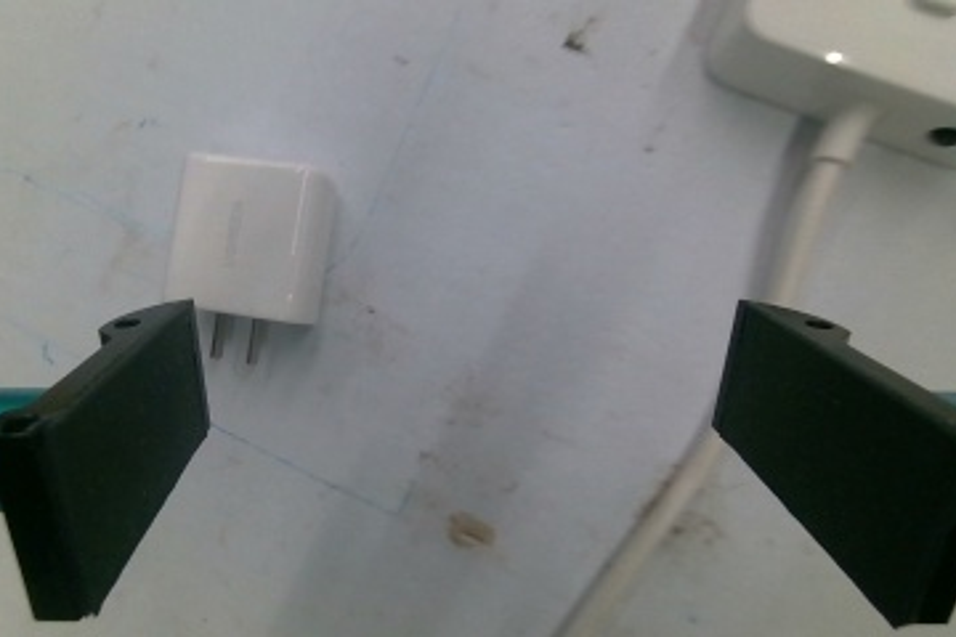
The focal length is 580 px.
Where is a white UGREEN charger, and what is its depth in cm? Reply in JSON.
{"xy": [253, 224], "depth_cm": 17.7}
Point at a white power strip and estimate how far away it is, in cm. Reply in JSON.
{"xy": [821, 57], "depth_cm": 15.3}
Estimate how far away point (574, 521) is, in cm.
18.6
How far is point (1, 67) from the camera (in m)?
0.220
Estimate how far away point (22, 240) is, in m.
0.216
